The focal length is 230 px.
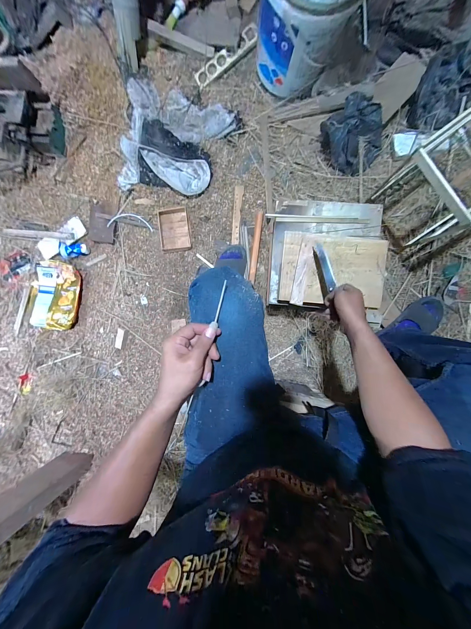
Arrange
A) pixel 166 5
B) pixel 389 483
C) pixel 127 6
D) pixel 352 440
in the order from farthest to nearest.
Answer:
pixel 166 5 → pixel 127 6 → pixel 352 440 → pixel 389 483

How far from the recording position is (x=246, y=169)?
34.12 inches

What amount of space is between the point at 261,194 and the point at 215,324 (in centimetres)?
71.2

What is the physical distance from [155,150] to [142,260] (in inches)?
15.71

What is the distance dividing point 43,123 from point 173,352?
1.097 m

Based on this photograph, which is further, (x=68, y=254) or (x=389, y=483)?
(x=68, y=254)

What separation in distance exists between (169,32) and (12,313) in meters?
1.314

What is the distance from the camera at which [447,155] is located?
2.523 ft

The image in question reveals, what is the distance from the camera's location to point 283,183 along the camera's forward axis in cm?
85.5

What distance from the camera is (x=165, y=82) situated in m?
0.912

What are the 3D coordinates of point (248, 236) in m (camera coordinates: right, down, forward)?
(0.050, -0.311, 0.908)

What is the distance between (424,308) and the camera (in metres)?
0.831

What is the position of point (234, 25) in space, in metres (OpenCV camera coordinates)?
(-0.004, -1.096, 0.869)

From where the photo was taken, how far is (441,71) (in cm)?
76.1

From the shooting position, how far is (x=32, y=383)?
38.00 inches

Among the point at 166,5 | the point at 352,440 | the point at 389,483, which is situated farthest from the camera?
the point at 166,5

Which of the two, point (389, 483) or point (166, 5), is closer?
point (389, 483)

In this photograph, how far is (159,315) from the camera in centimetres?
91.8

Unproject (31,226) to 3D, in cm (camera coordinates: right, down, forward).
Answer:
(-89.8, -38.6, 100.6)

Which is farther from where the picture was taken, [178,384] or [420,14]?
[420,14]

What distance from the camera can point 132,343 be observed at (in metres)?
0.932

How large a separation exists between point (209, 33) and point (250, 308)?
119.1cm

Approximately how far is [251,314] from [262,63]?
3.314ft
